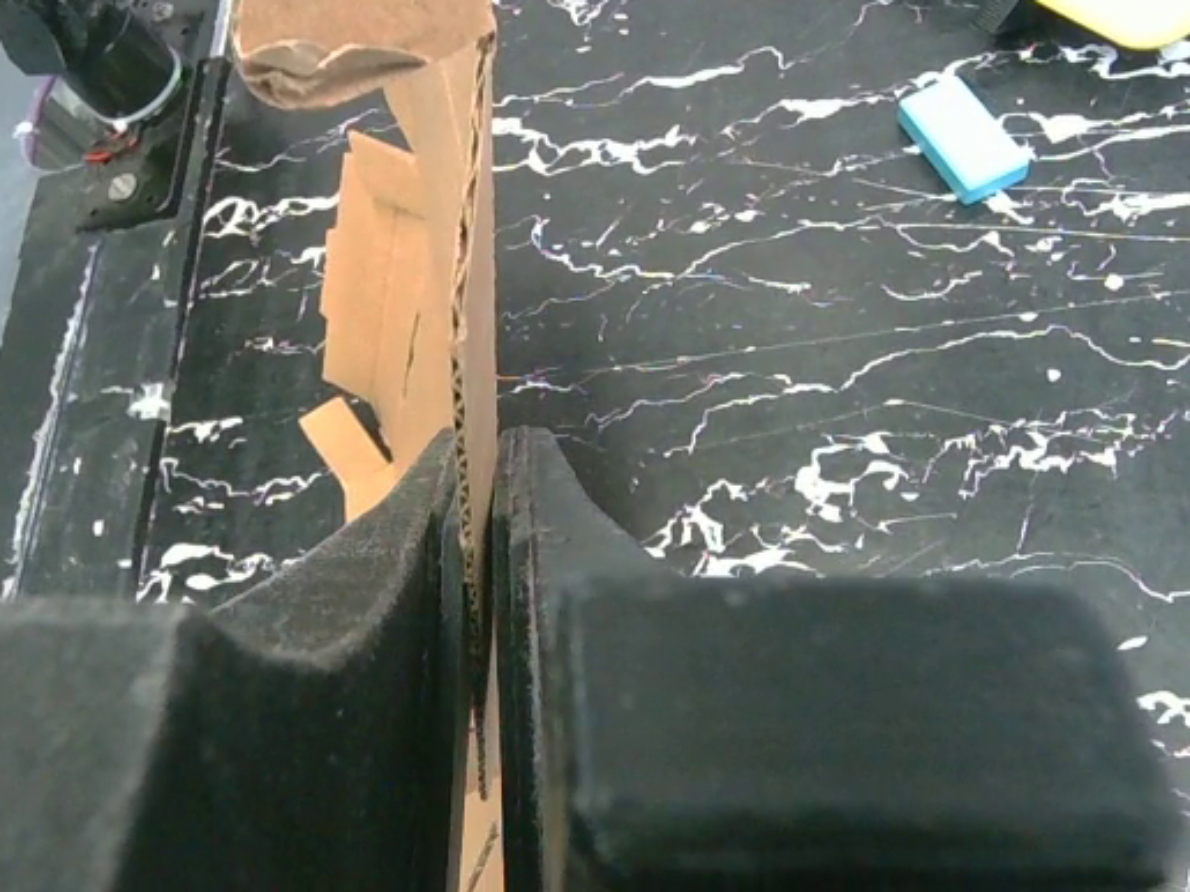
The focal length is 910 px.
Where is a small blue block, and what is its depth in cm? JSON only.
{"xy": [962, 139], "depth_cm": 39.8}
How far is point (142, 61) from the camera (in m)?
0.545
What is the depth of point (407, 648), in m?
0.079
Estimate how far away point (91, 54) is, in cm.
52.1
